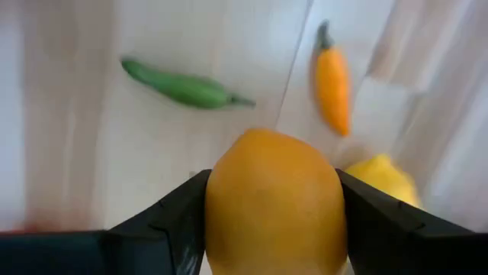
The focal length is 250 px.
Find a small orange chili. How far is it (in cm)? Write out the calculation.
Pixel: (332, 80)
Edges: (316, 78), (347, 78)
Apparent size = 347 - 316 = 31 px
Real size ≈ 1.7 cm
Depth = focal length × real size / apparent size = 250 × 1.7 / 31 = 13.7 cm
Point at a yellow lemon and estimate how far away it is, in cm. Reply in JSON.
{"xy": [381, 181], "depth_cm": 13.7}
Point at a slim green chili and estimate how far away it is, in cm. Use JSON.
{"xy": [181, 87], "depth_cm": 12.5}
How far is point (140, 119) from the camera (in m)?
0.135
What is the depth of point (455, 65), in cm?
15.0
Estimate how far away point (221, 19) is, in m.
0.124
